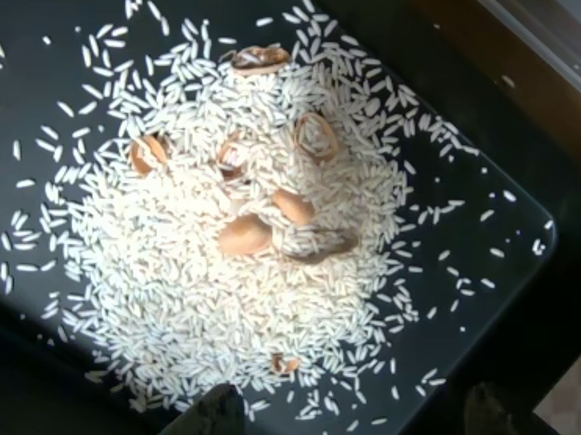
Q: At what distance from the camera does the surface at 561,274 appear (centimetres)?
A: 19.5 centimetres from the camera.
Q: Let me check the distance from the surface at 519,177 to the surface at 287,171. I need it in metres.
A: It's about 0.092 metres.
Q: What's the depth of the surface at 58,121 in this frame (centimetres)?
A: I'd say 18.8 centimetres.
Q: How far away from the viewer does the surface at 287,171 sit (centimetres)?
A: Roughly 18.8 centimetres from the viewpoint.
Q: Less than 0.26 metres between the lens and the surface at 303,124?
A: Yes
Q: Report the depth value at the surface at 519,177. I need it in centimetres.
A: Roughly 19.4 centimetres.
